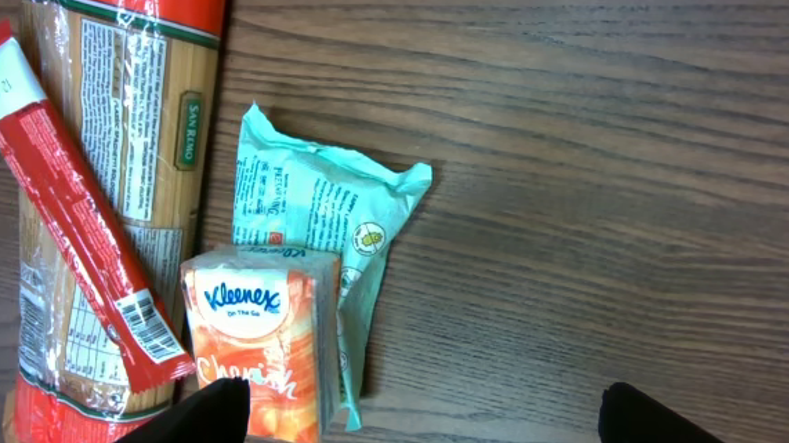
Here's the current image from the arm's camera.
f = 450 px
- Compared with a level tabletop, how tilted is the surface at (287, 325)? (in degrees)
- 14°
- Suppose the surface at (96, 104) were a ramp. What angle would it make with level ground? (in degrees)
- 10°
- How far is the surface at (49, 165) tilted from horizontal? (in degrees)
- 11°
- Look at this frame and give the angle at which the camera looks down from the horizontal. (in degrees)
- 71°
